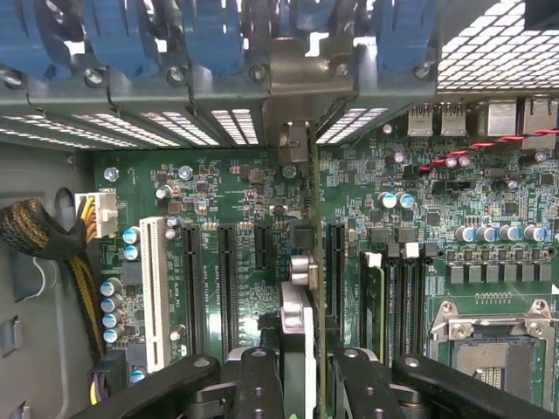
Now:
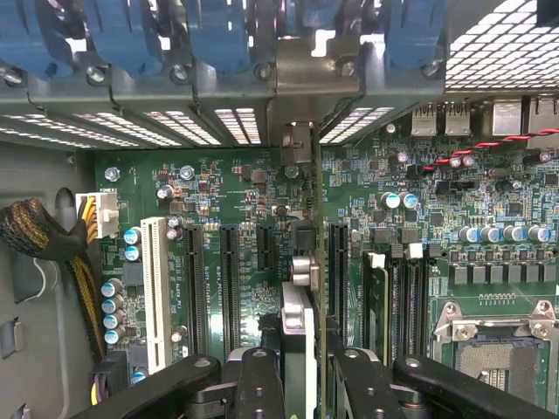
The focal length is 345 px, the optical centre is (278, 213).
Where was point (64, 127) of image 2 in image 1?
[63, 128]
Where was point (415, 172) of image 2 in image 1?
[411, 172]
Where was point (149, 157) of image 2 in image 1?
[148, 157]
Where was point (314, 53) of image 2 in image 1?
[307, 54]
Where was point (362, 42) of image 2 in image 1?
[355, 44]
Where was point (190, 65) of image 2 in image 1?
[187, 67]
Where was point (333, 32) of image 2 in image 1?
[326, 34]
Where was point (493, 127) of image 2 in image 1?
[488, 128]
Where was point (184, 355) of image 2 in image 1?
[183, 354]
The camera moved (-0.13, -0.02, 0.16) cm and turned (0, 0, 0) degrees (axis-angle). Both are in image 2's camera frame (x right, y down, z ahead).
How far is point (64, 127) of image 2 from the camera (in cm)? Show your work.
Same point in image 1: (63, 128)
Lens distortion: small
Without the rotation = (63, 128) rotated by (0, 0, 0) degrees = (63, 128)
Disparity in x = 63 - 64 = -1 px, too small to triangulate
Depth by eye ≈ 11.8 cm
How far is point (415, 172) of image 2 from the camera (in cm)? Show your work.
Same point in image 1: (411, 172)
Lens distortion: small
Without the rotation = (411, 172) rotated by (0, 0, 0) degrees = (411, 172)
Disparity in x = 411 - 415 = -4 px, too small to triangulate
Depth by eye ≈ 19.3 cm
